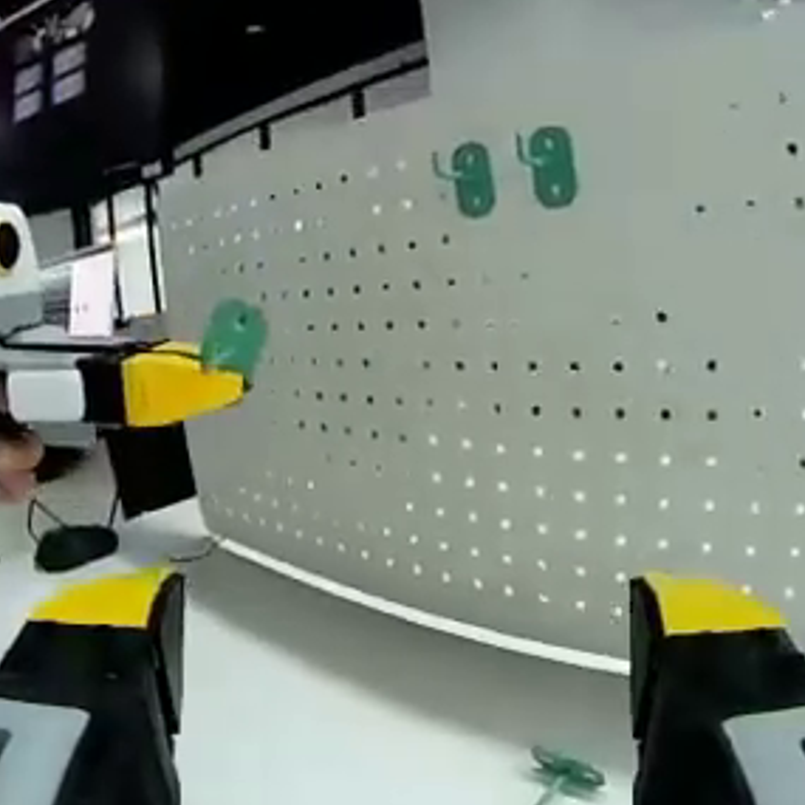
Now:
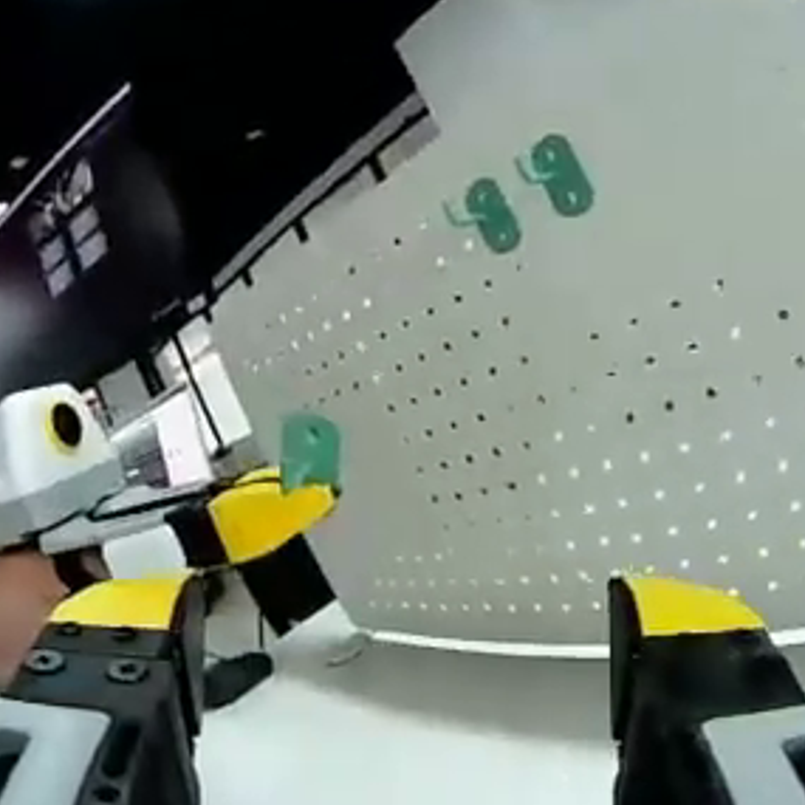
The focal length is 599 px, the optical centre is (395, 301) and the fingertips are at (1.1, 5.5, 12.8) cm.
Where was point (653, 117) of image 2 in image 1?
[657, 145]
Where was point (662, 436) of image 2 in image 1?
[560, 438]
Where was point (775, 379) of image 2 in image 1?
[682, 422]
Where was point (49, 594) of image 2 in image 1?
out of view
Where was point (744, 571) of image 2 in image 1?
[595, 589]
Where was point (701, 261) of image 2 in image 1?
[654, 290]
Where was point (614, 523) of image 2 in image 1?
[488, 504]
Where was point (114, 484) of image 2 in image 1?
[32, 317]
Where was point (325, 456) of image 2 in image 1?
[248, 348]
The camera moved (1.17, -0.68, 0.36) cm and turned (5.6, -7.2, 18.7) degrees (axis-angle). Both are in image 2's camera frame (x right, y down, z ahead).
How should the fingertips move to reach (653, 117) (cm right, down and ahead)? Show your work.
Same point in image 1: (657, 145)
Lens distortion: too large to triangulate
Depth ≈ 26.5 cm
Right of the camera ≈ 12.7 cm
Down from the camera ≈ -9.0 cm
Offset = (right, down, depth) - fingertips = (12.7, -9.0, 26.5) - (1.1, 5.5, 12.8) = (11.6, -14.5, 13.7) cm
Between the fingers? no
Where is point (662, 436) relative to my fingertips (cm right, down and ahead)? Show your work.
Same point in image 1: (560, 438)
Lens distortion: too large to triangulate
Depth ≈ 30.3 cm
Right of the camera ≈ 14.8 cm
Down from the camera ≈ 7.5 cm
Offset = (right, down, depth) - fingertips = (14.8, 7.5, 30.3) - (1.1, 5.5, 12.8) = (13.7, 2.0, 17.5) cm
Between the fingers? no
